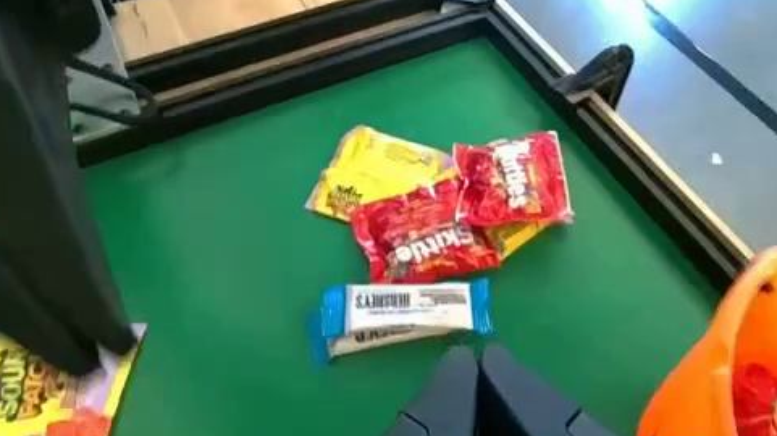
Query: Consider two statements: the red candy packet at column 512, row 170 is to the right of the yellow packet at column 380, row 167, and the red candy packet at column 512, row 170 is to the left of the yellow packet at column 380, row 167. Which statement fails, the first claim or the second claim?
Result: The second claim.
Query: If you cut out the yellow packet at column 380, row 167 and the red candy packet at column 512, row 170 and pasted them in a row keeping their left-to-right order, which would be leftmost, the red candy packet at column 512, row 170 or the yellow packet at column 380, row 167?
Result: The yellow packet.
